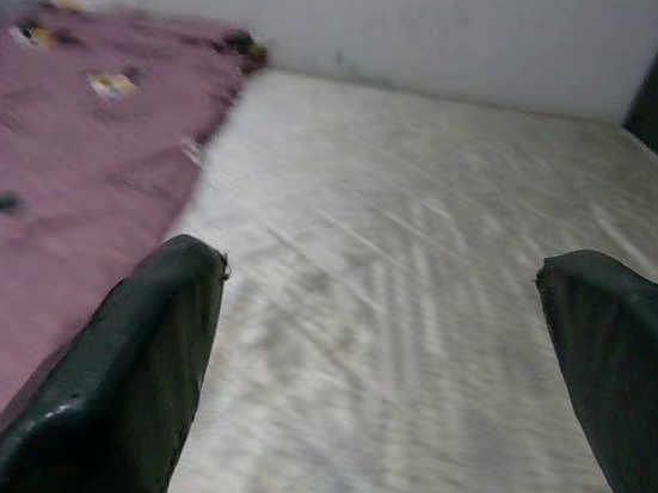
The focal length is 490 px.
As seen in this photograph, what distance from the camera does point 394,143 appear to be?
104.3 cm

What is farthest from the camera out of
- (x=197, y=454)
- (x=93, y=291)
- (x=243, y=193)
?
(x=243, y=193)

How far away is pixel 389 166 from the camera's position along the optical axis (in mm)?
948

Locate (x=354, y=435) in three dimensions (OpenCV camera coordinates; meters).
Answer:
(0.024, 0.182, 0.471)

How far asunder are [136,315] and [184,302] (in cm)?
1.2

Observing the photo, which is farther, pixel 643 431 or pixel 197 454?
pixel 197 454

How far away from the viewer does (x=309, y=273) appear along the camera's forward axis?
654 millimetres

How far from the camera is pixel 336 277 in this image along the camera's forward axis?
0.66 metres

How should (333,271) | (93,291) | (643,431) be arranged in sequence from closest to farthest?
(643,431) < (93,291) < (333,271)

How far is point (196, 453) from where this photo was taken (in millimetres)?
436

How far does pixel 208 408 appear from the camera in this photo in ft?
1.55

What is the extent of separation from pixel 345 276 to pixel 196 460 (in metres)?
0.31

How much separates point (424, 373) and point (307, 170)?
1.532ft

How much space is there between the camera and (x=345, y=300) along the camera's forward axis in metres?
0.62

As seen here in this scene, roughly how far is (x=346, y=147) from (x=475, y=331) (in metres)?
0.51

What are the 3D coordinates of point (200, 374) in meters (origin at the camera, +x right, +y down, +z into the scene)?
(-0.024, 0.024, 0.092)

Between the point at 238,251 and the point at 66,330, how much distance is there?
0.801 feet

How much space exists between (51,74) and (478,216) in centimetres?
86.6

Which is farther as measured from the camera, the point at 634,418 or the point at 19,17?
the point at 19,17

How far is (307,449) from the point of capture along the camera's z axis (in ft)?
1.48

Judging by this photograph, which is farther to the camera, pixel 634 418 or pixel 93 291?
pixel 93 291

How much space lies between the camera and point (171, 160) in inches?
31.29

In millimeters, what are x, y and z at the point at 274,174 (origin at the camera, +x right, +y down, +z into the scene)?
(-96, -124, 853)
